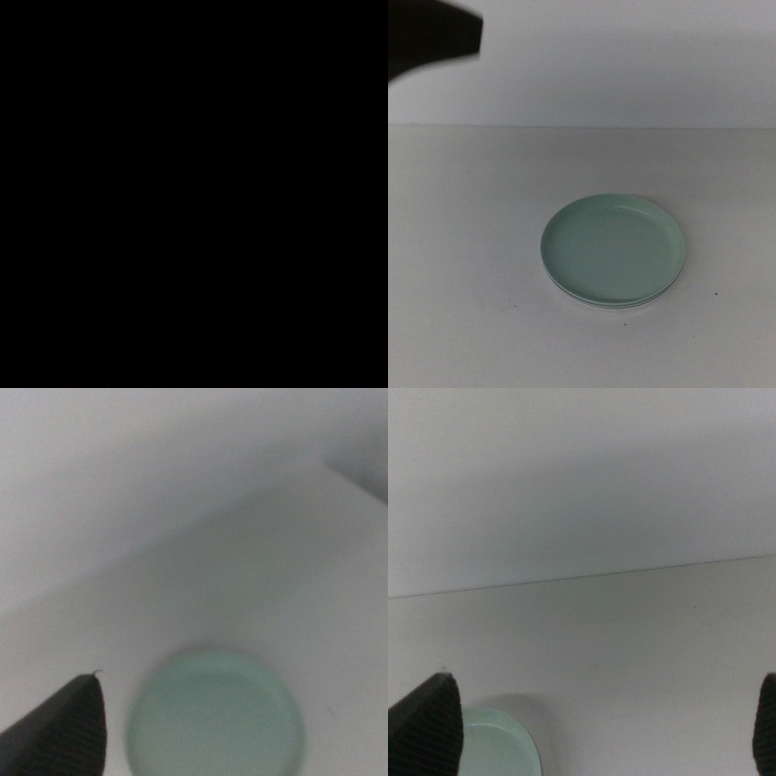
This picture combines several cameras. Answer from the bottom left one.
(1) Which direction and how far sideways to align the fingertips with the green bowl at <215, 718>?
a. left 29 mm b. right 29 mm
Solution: a
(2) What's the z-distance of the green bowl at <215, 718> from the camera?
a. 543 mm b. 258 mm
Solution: a
